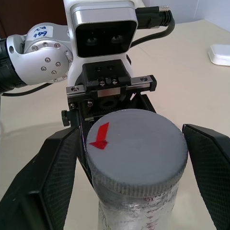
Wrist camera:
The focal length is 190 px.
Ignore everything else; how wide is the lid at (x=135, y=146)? My estimate is 46 mm.
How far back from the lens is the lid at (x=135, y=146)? Looks like 89 mm.
